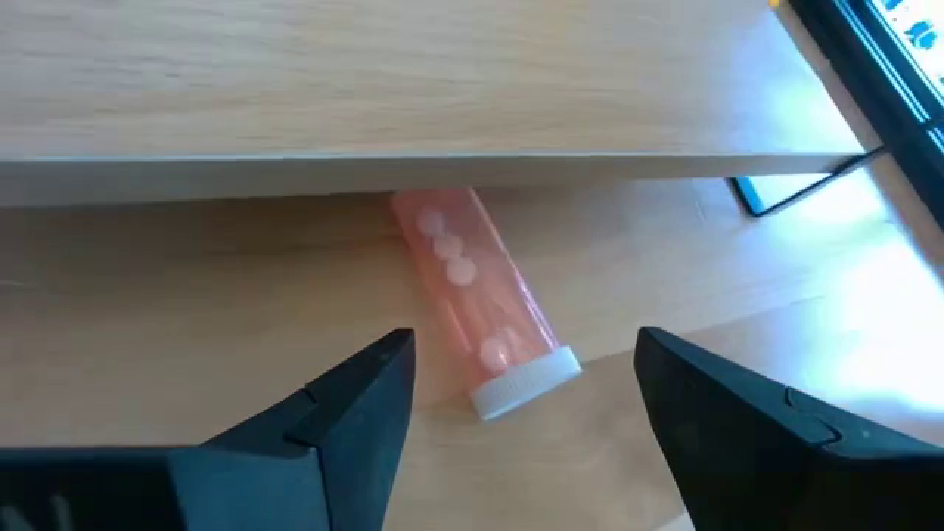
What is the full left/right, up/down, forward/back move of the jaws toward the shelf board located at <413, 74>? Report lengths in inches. left 1.0 in / up 2.4 in / forward 0.8 in
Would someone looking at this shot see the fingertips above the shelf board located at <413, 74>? no
